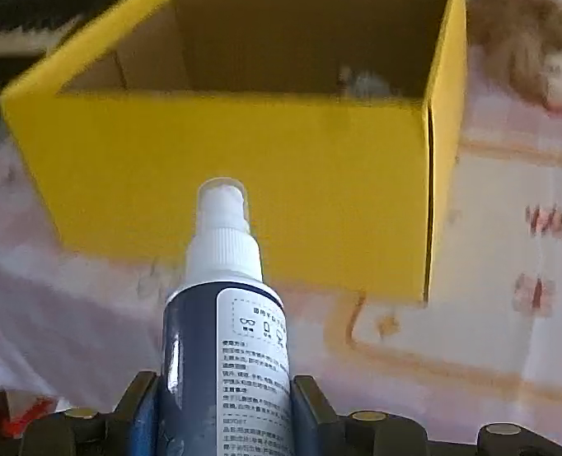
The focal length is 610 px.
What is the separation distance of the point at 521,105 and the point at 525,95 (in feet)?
0.06

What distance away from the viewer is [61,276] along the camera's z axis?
374mm

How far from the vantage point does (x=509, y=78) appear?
0.48 meters

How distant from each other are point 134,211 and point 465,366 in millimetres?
198

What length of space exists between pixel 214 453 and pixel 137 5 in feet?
1.30

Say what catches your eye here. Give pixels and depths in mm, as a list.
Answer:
- yellow box [269,140]: 276 mm
- dark blue spray bottle [224,370]: 121 mm

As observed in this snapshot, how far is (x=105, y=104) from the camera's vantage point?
0.971ft

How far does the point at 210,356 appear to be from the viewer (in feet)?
0.40

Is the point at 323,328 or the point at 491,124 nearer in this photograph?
the point at 323,328

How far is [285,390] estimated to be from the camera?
0.12 metres

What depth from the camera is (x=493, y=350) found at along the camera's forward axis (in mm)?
290

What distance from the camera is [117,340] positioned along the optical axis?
14.41 inches

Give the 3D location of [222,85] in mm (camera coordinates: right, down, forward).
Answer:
(-50, -123, 520)

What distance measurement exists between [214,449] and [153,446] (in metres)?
0.01

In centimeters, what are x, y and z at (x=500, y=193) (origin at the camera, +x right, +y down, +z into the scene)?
(14.2, -2.3, 38.0)

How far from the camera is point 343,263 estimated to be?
31.7 cm

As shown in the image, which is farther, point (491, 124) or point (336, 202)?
point (491, 124)

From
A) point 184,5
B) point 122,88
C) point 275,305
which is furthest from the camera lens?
point 184,5
